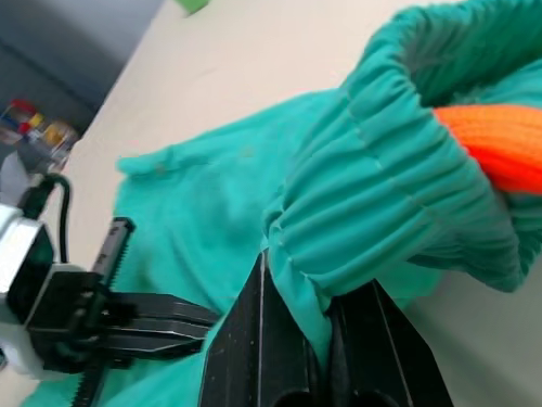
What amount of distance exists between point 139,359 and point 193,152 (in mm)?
135

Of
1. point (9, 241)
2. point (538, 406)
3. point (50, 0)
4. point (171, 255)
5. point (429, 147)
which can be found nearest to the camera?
point (429, 147)

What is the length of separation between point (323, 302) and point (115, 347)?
0.564 feet

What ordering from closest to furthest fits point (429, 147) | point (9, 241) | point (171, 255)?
point (429, 147) → point (9, 241) → point (171, 255)

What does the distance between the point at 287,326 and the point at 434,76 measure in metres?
0.048

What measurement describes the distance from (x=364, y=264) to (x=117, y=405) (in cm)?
18.9

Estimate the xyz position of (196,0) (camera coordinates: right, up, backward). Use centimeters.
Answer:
(-10.6, 29.0, -60.7)

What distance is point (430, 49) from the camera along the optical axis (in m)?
0.067

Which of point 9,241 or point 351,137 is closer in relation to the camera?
point 351,137

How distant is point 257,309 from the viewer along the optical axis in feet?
0.209

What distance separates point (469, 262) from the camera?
0.271 feet

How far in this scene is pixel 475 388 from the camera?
0.133 meters

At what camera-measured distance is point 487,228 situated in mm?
65

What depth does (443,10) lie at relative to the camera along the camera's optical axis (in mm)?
67

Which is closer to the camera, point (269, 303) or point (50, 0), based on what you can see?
point (269, 303)

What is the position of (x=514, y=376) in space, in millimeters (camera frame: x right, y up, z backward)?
(75, -53, -127)

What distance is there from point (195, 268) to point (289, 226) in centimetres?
16.5

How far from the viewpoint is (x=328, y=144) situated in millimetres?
64

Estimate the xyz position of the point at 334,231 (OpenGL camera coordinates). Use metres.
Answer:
(0.009, -0.004, -0.062)

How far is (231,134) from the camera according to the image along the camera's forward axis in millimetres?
271

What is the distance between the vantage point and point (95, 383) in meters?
0.213

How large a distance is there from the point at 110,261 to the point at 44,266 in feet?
0.131

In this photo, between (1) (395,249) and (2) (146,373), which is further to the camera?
(2) (146,373)
